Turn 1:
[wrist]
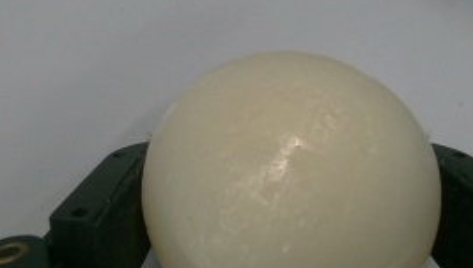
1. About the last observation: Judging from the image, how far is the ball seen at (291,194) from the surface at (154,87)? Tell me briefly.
Looks like 7.8 cm.
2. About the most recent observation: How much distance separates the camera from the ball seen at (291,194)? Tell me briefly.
It's 6.9 cm away.
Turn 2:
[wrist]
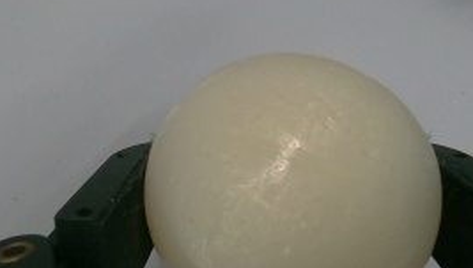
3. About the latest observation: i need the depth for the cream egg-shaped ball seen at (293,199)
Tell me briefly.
Maybe 6.9 cm.
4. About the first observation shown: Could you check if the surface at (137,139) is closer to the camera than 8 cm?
No
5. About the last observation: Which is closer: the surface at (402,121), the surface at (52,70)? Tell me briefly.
Going with the surface at (402,121).
